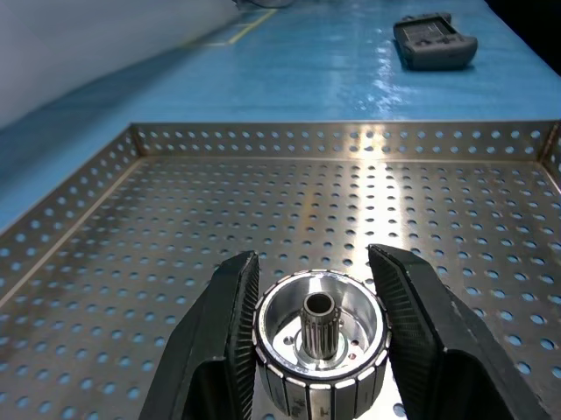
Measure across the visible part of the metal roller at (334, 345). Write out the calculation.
Actual size ≈ 3.1 cm
Edge pixels: (254, 345), (388, 345)
Apparent size = 388 - 254 = 134 px
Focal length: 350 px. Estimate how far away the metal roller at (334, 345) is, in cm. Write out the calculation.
Distance from the camera = focal length × actual size / apparent size = 350 × 3.1 / 134 = 8.1 cm
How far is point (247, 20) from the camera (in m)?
0.860
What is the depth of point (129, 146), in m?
0.362
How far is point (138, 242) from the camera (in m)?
0.271
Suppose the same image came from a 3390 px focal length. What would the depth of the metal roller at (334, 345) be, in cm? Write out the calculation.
Distance from the camera = focal length × actual size / apparent size = 3390 × 3.1 / 134 = 78.4 cm
